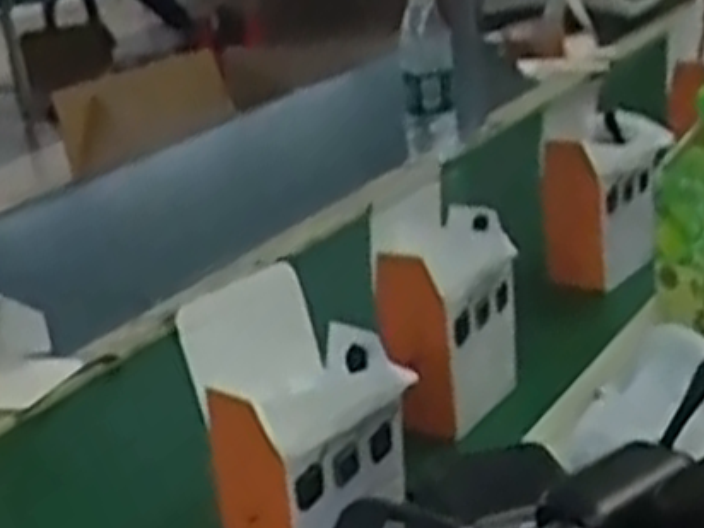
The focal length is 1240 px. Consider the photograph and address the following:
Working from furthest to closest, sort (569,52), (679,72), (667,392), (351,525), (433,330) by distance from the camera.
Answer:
(569,52) → (679,72) → (433,330) → (667,392) → (351,525)

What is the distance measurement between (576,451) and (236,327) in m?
0.231

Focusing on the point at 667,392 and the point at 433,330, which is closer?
the point at 667,392

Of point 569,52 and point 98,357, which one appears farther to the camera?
point 569,52

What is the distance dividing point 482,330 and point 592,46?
155.0 cm

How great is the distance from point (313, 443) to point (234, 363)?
0.069m

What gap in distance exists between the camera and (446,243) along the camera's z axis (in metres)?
0.937

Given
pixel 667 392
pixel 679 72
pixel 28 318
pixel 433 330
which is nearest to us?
pixel 667 392

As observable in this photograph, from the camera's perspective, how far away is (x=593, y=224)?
1.171 metres

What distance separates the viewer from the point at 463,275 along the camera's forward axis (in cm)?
92.3

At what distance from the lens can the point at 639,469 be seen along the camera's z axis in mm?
721

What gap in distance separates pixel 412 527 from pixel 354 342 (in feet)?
0.528

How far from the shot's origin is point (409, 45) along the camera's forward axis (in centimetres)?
166.7

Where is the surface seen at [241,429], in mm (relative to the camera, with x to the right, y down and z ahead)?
(-64, 96, 718)

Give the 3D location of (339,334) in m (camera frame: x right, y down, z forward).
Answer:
(-0.008, 0.045, 0.792)

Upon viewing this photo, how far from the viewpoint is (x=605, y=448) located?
2.511 feet

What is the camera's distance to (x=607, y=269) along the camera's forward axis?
45.89 inches

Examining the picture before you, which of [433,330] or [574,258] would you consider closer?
[433,330]

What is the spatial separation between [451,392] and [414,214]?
0.136m

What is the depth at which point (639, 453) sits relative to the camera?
2.393 ft

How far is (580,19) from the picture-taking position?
7.814 ft

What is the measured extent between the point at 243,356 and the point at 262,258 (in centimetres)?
65.7

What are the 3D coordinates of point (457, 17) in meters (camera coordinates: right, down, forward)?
(0.149, -0.350, 1.764)
